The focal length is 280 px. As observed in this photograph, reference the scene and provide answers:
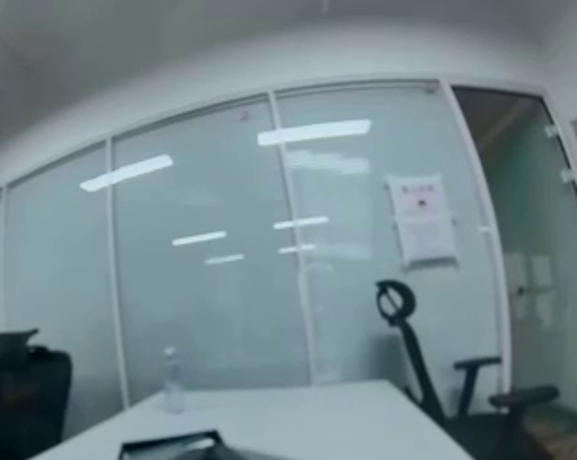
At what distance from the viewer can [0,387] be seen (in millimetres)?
613

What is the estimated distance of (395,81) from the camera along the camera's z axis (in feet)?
5.892

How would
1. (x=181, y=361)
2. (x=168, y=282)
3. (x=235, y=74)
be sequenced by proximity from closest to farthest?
(x=181, y=361) → (x=168, y=282) → (x=235, y=74)

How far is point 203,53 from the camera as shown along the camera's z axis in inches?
75.01

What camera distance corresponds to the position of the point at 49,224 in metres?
1.565

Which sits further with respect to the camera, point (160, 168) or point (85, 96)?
point (85, 96)

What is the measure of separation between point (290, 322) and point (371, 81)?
1520 mm

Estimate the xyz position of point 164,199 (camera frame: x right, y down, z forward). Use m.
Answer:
(-0.710, -0.203, 1.583)

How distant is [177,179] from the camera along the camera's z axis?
1619 millimetres

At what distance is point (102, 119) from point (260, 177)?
4.233ft

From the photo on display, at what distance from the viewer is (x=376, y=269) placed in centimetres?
146.9

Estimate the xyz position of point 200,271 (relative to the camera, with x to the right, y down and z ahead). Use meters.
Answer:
(-0.468, 0.211, 1.457)

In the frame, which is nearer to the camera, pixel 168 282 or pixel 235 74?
pixel 168 282

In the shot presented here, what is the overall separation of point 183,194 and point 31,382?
1.244m

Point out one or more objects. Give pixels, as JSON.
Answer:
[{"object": "holder", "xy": [170, 445]}]

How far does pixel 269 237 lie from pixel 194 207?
462 mm

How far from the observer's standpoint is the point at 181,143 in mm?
1688

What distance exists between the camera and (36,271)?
1467 millimetres
